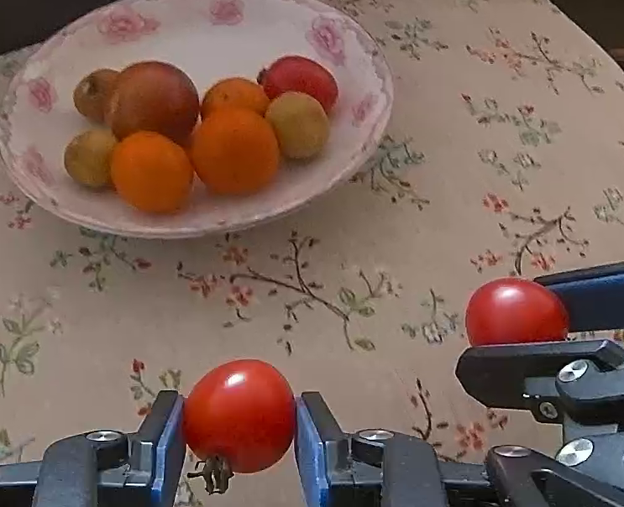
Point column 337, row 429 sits 4.8 inches from the camera.
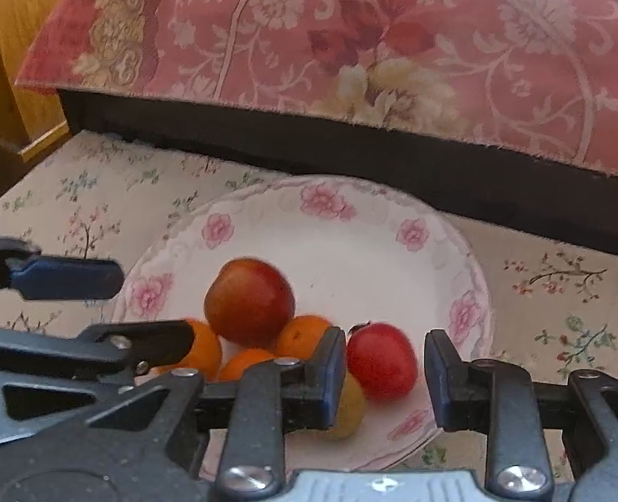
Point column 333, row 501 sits 2.2 inches from the camera.
